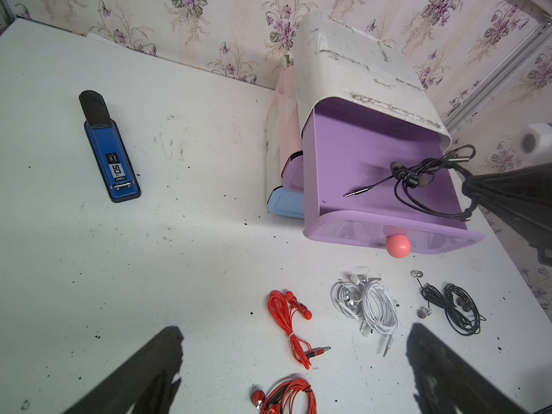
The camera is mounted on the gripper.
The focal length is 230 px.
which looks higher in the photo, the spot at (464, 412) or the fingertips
The fingertips.
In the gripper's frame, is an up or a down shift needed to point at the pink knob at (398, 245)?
Down.
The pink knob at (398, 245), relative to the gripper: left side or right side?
Right.
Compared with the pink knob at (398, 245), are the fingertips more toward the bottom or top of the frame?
Bottom.
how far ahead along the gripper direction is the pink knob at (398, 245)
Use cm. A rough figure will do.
About 13 centimetres.
